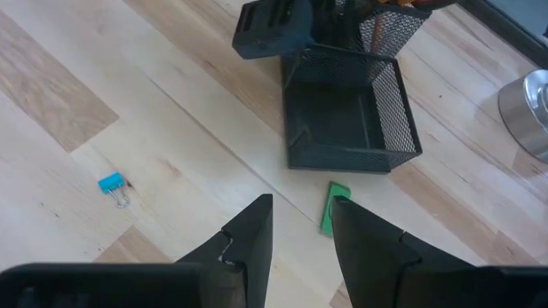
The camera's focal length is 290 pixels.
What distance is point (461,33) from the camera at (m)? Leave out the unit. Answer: 0.423
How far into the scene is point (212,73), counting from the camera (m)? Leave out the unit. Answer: 0.281
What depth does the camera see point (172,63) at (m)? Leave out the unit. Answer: 0.274
